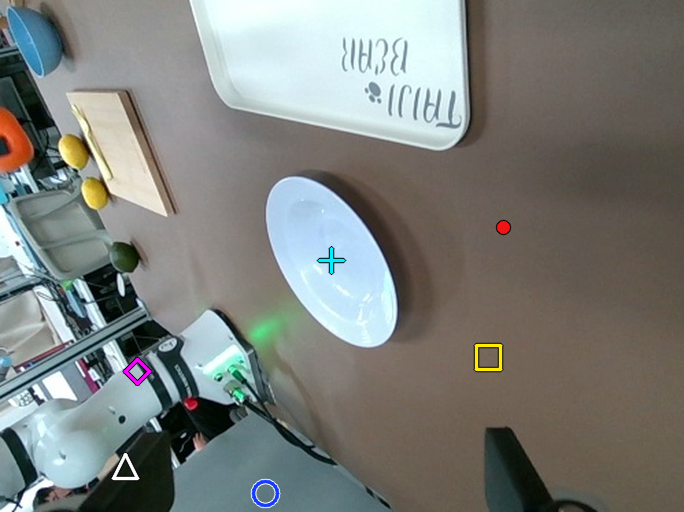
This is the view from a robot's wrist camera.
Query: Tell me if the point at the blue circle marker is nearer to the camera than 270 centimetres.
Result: yep
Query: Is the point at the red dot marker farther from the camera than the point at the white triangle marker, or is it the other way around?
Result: the point at the red dot marker
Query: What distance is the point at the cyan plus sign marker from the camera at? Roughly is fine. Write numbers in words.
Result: sixty-five centimetres
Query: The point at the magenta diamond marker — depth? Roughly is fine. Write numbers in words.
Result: one hundred one centimetres
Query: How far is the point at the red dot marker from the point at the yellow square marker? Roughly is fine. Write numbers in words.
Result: sixteen centimetres
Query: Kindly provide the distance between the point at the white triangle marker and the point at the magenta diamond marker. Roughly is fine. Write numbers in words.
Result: ninety-five centimetres
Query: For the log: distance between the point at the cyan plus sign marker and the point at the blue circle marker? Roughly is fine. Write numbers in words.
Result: seventy-seven centimetres
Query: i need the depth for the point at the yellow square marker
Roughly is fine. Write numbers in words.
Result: fifty-three centimetres
